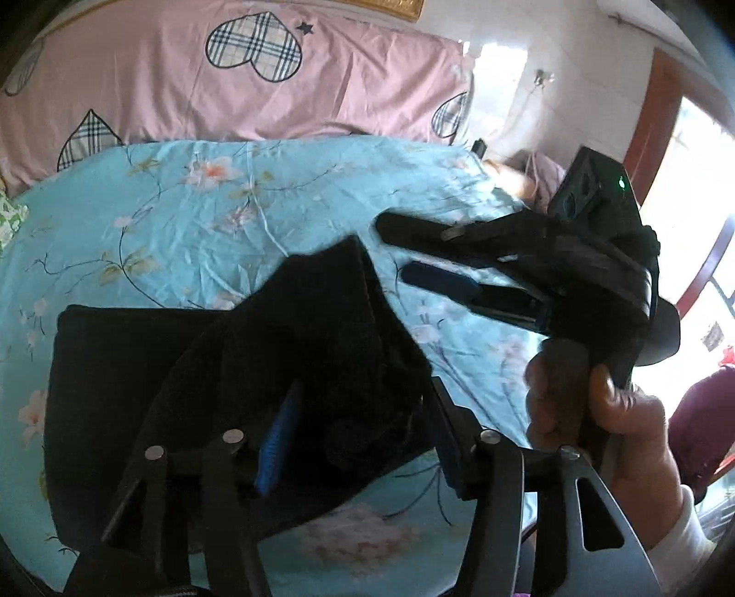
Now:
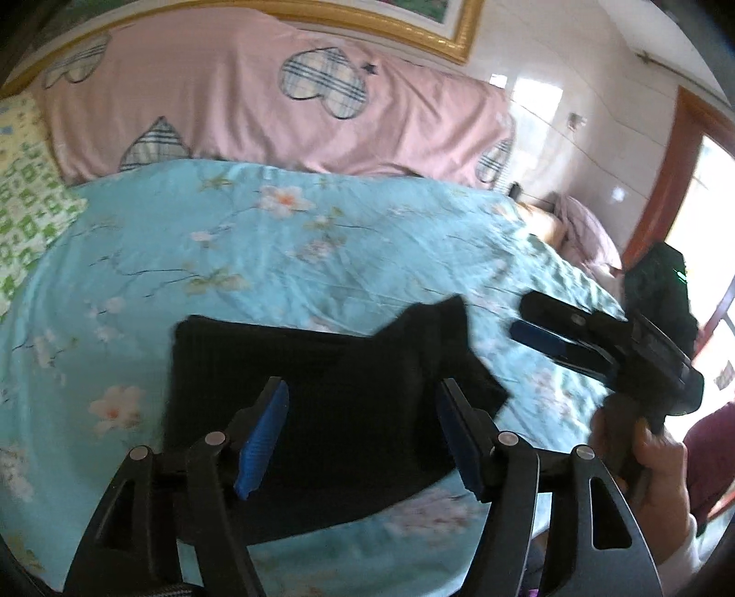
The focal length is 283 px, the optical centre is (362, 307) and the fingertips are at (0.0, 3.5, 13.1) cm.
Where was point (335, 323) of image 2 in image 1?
[241, 296]
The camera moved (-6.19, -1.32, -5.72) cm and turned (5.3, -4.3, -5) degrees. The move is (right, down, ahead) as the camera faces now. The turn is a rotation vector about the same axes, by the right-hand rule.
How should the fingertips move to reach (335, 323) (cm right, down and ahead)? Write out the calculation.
In image 1: (241, 296)
Lens distortion: too large to triangulate
Depth ≈ 31.7 cm
Right of the camera = (x - centre x) × depth / focal length = (335 - 362) × 31.7 / 283 = -3.0 cm
Down from the camera = (y - centre y) × depth / focal length = (323 - 307) × 31.7 / 283 = 1.8 cm
From the fingertips = (right, down, depth) - fingertips = (-3.0, 1.8, 31.7) - (0.0, 3.5, 13.1) = (-3.0, -1.7, 18.6) cm
Between the fingers? no
